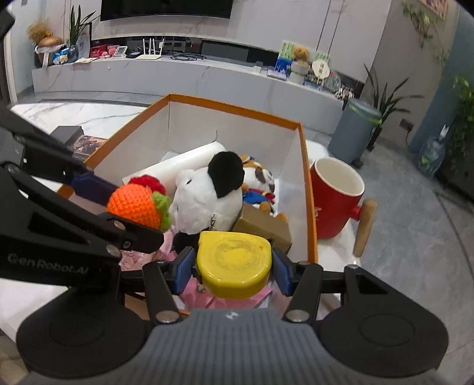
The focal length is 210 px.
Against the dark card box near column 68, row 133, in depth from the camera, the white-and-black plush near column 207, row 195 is closer.
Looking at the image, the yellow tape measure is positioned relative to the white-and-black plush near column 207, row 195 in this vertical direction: down.
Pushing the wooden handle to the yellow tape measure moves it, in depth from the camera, closer
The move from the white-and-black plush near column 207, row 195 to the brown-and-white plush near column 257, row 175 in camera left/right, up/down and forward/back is 5.5 cm to the right, 2.7 cm up and 9.3 cm forward.
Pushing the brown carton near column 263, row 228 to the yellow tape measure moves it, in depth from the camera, closer
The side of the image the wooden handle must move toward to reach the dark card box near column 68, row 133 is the left.
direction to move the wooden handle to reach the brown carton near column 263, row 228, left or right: left
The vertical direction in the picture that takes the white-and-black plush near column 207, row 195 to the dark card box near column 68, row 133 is up.
